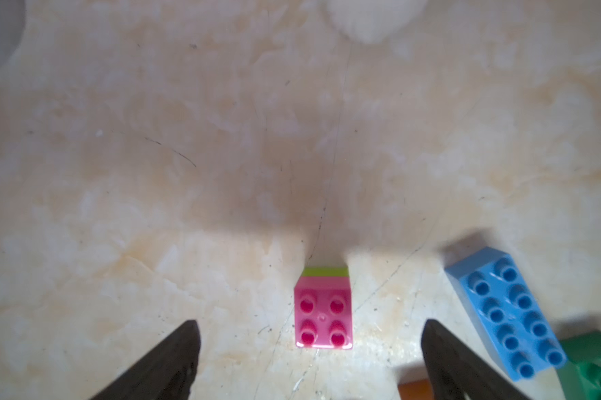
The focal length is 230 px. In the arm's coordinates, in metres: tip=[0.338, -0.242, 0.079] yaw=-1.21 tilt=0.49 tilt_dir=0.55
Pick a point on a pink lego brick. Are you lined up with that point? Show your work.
Pink lego brick: at (322, 295)
Going straight down, the gripper lands at: (314, 302)
Gap right in the image ≈ 0.004 m
Gap up in the image ≈ 0.004 m
Image right, in the arm's axes = (cos(yaw), sin(yaw)) = (cos(-1.21), sin(-1.21)) = (0.353, -0.936)
Image up, in the arm's axes = (-sin(yaw), cos(yaw)) = (0.936, 0.353)
Move = gap right · image right + gap up · image up = 0.004 · (0.353, -0.936) + 0.004 · (0.936, 0.353) = (0.005, -0.002) m
Target = tip + move = (0.338, -0.242) + (0.005, -0.002) = (0.343, -0.244) m
Distance to move = √(0.005² + (-0.002)²) = 0.005 m
Lined up (within 0.02 m)? 0.005 < 0.02, so yes
